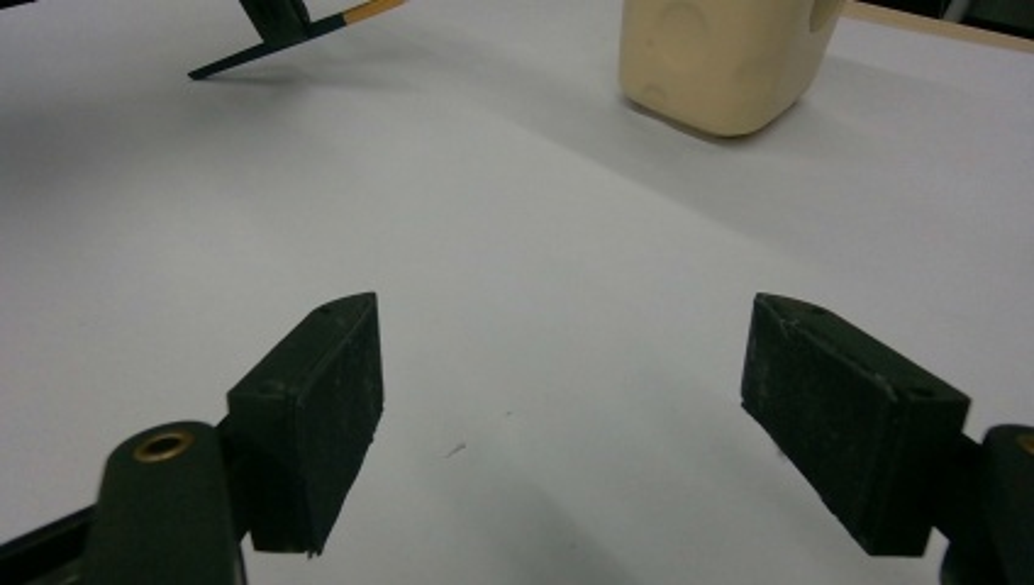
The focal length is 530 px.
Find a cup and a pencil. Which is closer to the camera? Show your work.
Cup: pixel (718, 62), depth ≈ 22.6 cm
Pencil: pixel (303, 30), depth ≈ 30.0 cm
Comparison: 22.6 < 30.0
Closer to the camera: cup
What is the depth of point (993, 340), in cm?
17.1
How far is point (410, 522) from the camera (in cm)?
14.1
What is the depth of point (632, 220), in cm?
22.1
